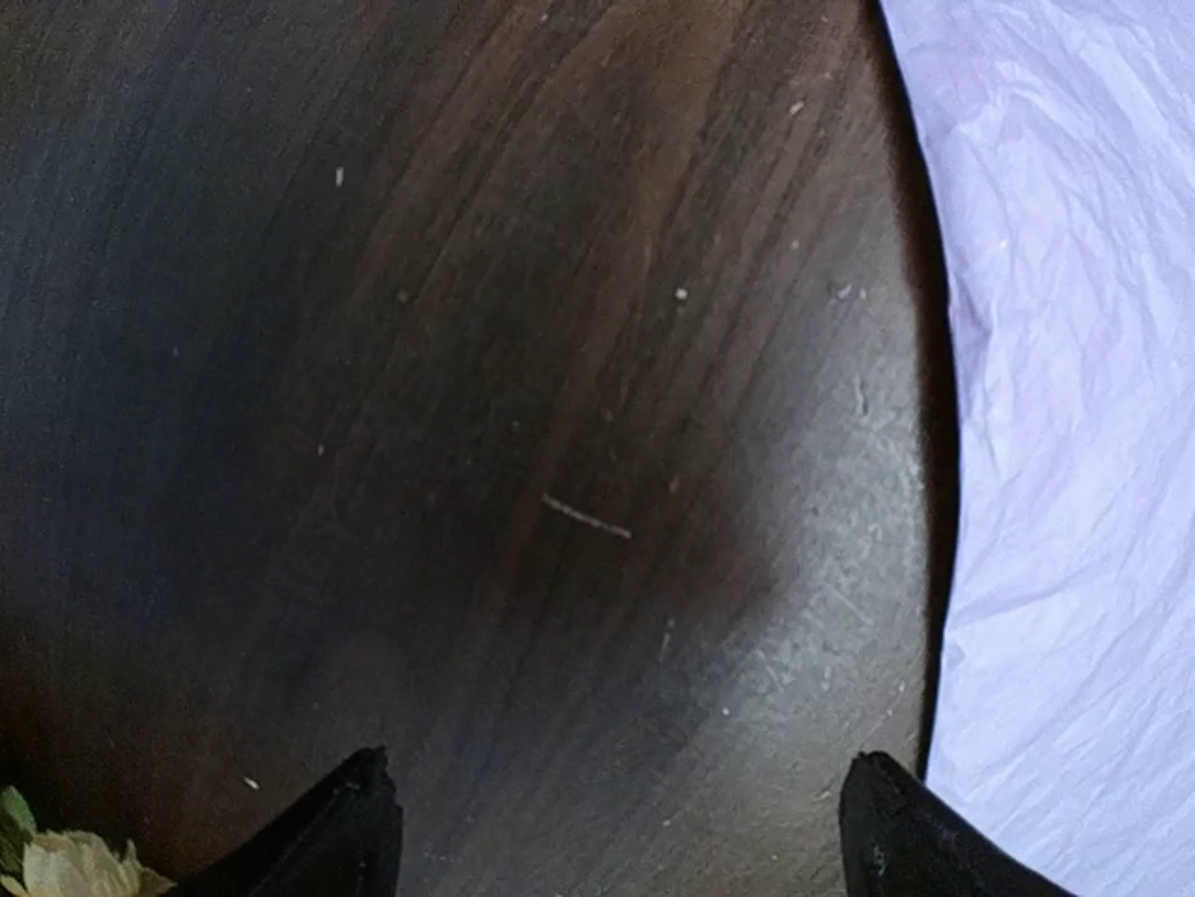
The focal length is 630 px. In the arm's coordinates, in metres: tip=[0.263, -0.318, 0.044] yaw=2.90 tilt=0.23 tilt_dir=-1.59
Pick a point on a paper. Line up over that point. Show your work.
Paper: at (1074, 468)
Going straight down, the gripper lands at: (628, 684)
Offset right in the image: about 0.097 m
Offset up in the image: about 0.049 m
Image right, in the arm's axes = (cos(yaw), sin(yaw)) = (cos(2.90), sin(2.90)) = (-0.971, 0.239)
Image up, in the arm's axes = (-sin(yaw), cos(yaw)) = (-0.239, -0.971)
Move = offset right * image right + offset up * image up = 0.097 * (-0.971, 0.239) + 0.049 * (-0.239, -0.971) = (-0.106, -0.024) m
New position = tip + move = (0.263, -0.318) + (-0.106, -0.024) = (0.157, -0.342) m
Distance to move = sqrt((-0.106)^2 + (-0.024)^2) = 0.109 m
Lined up before the move (within 0.02 m)? 0.109 >= 0.02, so no
